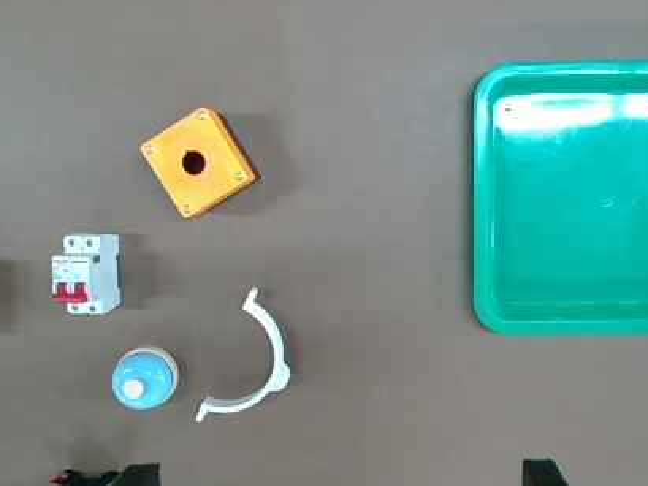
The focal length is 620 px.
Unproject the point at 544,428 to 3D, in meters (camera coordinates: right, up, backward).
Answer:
(0.234, -0.197, -0.629)

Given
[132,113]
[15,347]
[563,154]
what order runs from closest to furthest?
[563,154]
[132,113]
[15,347]

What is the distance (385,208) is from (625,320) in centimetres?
26.4

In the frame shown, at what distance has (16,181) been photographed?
66.1 centimetres

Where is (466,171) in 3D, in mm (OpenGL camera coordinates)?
(144, 72, -607)

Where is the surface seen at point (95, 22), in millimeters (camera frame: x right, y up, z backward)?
(-225, 219, -632)

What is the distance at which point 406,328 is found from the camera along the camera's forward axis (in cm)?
63.3

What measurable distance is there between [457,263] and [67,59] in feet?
1.454

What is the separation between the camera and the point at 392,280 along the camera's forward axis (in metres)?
0.629

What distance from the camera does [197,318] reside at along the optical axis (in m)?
0.657

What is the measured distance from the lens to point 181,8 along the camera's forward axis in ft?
2.037

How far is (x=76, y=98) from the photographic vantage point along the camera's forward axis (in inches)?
25.34

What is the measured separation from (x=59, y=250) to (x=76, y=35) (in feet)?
0.720

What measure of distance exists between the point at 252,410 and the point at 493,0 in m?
0.487

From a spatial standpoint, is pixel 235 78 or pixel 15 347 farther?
pixel 15 347

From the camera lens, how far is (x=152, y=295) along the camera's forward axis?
660 mm

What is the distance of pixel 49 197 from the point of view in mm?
660

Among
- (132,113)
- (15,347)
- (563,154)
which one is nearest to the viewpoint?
(563,154)

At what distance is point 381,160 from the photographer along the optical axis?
61.6 centimetres

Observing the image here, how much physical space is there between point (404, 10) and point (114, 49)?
0.291 meters

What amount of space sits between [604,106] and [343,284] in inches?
12.47

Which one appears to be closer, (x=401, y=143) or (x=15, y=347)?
(x=401, y=143)
